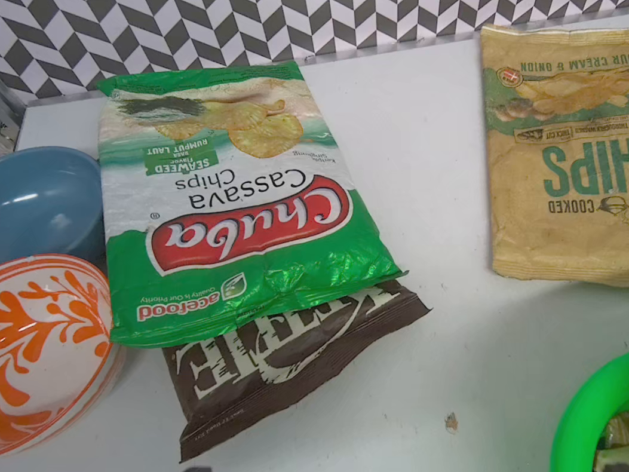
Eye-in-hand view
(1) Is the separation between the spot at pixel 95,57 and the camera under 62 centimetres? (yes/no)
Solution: yes
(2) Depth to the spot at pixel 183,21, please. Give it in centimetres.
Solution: around 45.3 centimetres
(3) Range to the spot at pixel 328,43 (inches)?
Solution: around 18.9 inches
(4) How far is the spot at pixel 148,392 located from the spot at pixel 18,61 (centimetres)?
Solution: around 36.2 centimetres
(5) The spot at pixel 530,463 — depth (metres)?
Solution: around 0.242 metres
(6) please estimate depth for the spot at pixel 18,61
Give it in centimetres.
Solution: around 47.4 centimetres
